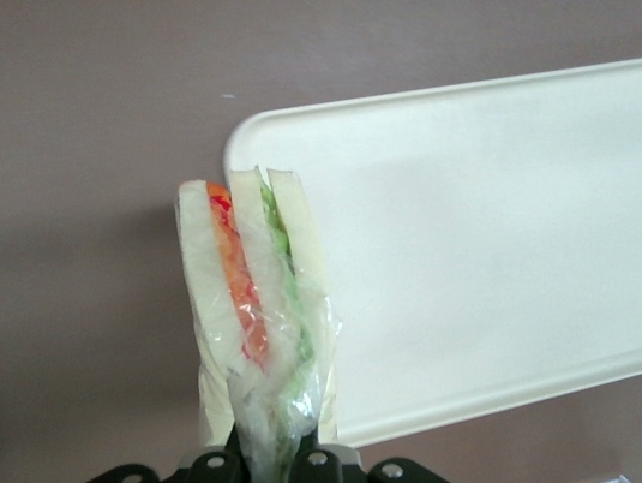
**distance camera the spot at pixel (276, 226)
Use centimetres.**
16.4 centimetres or so.

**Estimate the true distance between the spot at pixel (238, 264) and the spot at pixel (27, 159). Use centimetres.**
It's about 23.3 centimetres.

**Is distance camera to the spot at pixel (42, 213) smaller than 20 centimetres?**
No.

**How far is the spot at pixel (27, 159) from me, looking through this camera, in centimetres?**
Around 30.9 centimetres.

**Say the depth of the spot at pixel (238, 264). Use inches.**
Close to 6.0 inches.

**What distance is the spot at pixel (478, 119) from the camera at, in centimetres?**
The spot at pixel (478, 119) sits about 34.2 centimetres away.

